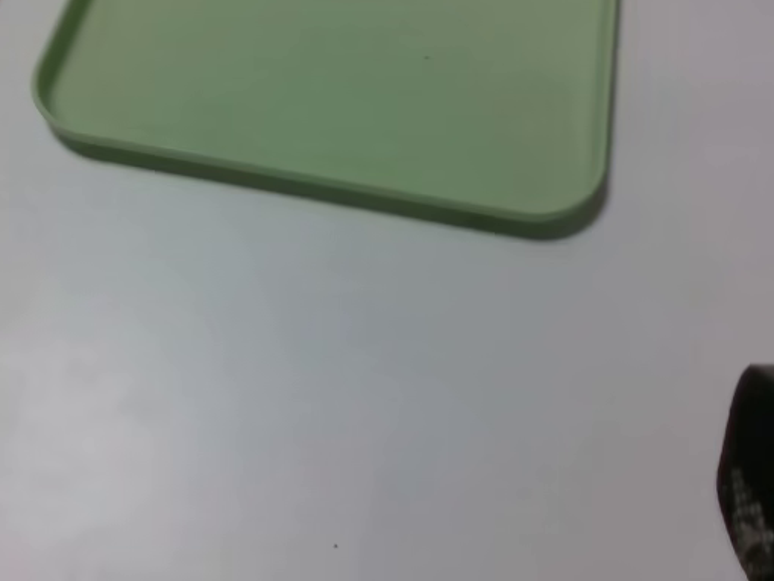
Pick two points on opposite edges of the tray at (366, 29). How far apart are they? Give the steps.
Real size ≈ 26.6 cm
Opposite edges: (65, 11), (614, 46)
Size in the image = sqrt((614 - 65)^2 + (46 - 11)^2) = 550 px
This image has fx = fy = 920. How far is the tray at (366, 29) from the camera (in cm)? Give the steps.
Depth = focal length * real size / size in the image = 920 * 26.6 / 550 = 44.5 cm
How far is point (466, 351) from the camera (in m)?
0.369
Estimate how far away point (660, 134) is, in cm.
42.2
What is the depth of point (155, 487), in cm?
34.3
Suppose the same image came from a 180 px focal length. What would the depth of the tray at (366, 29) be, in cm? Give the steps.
Depth = focal length * real size / size in the image = 180 * 26.6 / 550 = 8.7 cm
